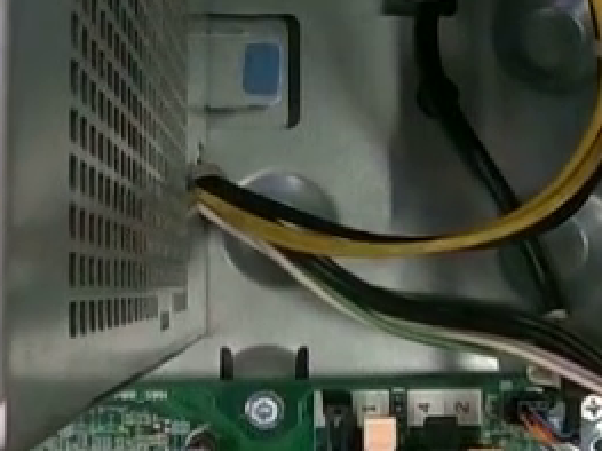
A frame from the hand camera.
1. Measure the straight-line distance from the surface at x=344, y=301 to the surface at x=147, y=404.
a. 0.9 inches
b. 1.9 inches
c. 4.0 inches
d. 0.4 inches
b
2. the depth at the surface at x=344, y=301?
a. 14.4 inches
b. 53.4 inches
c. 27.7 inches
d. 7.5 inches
d
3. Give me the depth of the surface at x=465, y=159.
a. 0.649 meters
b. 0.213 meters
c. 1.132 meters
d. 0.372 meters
b
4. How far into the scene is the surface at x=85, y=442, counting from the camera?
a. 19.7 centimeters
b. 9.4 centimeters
a
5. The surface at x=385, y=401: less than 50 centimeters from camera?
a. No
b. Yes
b
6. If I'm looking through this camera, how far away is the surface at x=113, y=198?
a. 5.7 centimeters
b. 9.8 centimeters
b
